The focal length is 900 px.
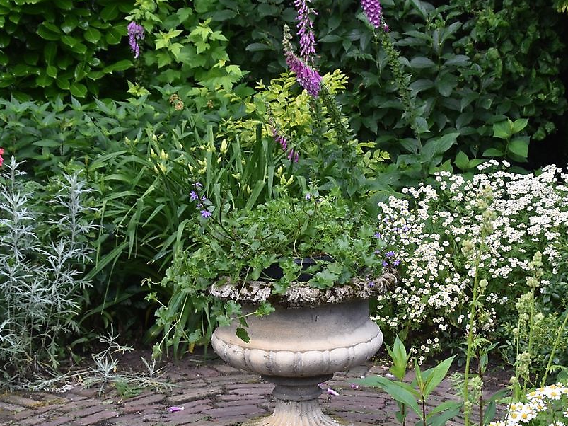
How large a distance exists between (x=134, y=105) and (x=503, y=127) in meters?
2.45

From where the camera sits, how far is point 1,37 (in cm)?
631

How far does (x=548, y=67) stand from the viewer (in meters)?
6.18

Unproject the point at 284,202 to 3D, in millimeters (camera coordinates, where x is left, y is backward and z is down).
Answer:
(0, -3455, -39)

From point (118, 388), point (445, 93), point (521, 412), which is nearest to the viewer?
point (521, 412)

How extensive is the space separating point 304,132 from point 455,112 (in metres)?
1.30

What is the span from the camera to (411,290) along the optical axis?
481 centimetres

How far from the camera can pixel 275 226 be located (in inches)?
133

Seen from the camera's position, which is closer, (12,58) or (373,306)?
(373,306)

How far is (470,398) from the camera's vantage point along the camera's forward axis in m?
2.09

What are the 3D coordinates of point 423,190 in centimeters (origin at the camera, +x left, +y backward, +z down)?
(-80, -516, -13)

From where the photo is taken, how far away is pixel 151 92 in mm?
6390

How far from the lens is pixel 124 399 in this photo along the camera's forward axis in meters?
4.31

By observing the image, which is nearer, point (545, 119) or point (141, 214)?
point (141, 214)

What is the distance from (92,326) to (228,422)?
59.3 inches

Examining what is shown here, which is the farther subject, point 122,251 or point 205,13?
point 205,13

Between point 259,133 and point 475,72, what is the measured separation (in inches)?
73.6

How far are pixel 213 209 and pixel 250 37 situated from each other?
2.78 meters

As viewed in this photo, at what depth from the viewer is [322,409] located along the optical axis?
400cm

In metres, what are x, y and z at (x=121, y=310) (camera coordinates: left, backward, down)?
(0.92, -5.16, 0.55)

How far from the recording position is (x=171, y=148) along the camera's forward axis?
5232 millimetres

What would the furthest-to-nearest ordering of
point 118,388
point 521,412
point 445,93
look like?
point 445,93
point 118,388
point 521,412

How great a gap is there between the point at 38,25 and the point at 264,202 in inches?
98.4
